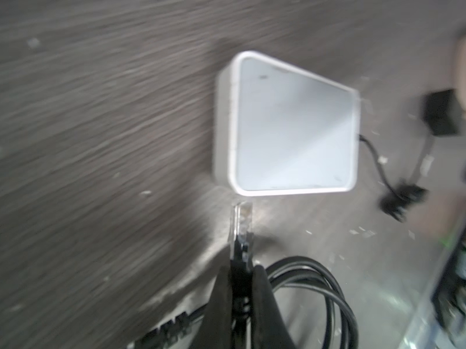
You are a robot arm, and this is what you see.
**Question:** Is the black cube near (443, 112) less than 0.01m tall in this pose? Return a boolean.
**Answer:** false

